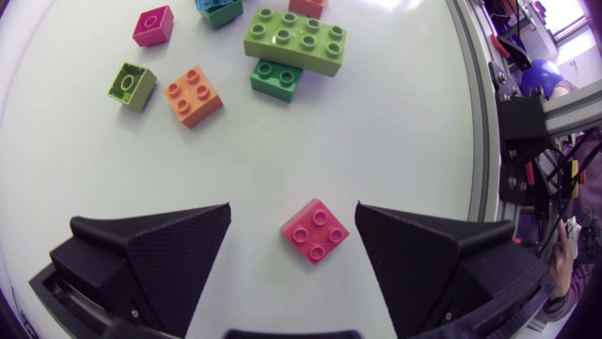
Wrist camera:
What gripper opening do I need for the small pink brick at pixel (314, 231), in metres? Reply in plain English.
Around 0.031 m across.
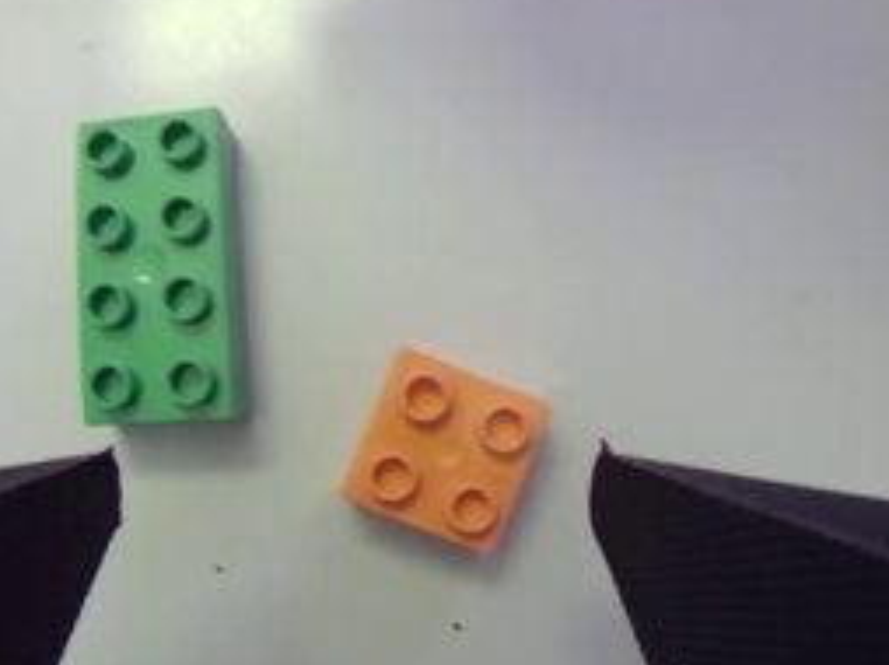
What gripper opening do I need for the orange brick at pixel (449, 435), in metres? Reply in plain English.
Around 0.031 m across.
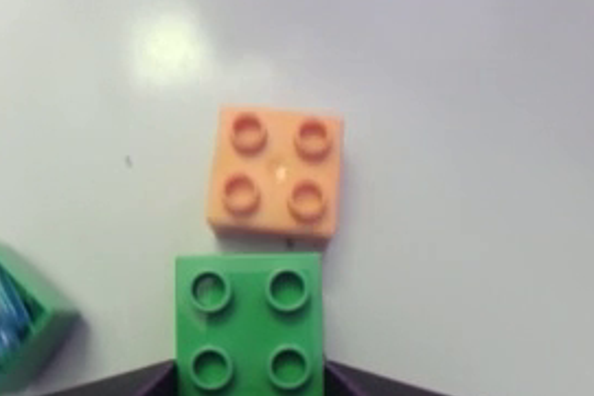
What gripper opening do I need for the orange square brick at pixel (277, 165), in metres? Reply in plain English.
Around 0.030 m across.
